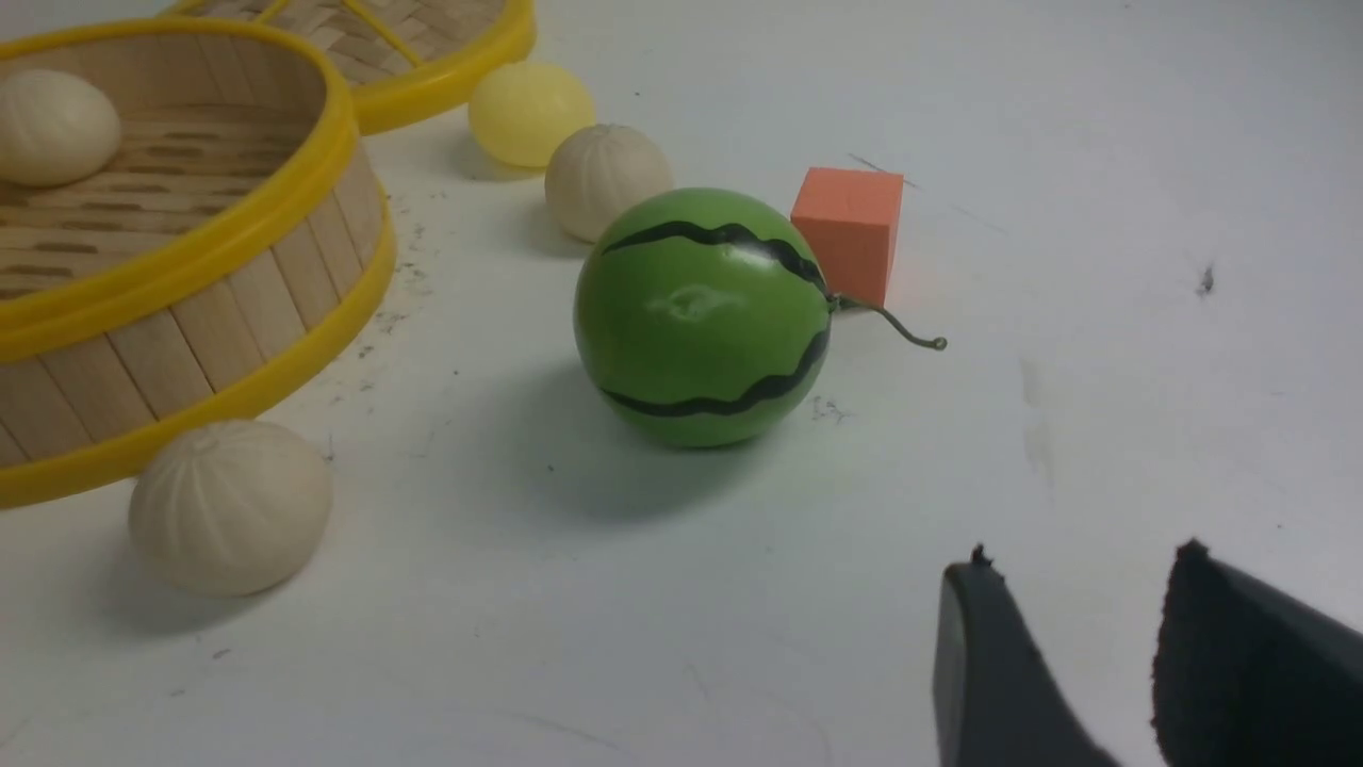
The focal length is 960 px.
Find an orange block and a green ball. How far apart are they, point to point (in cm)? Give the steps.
Orange block: at (844, 216), depth ≈ 31.7 cm
Green ball: at (703, 310), depth ≈ 24.7 cm
Offset in the image plane ≈ 6.0 cm
Depth offset = 31.7 − 24.7 = 7.0 cm
Distance = √(offset in the image plane² + depth offset²) = √(6.0² + 7.0²) = 9.2 cm
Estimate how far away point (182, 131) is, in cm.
41.3
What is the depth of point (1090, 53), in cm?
46.5
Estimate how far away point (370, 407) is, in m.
0.322
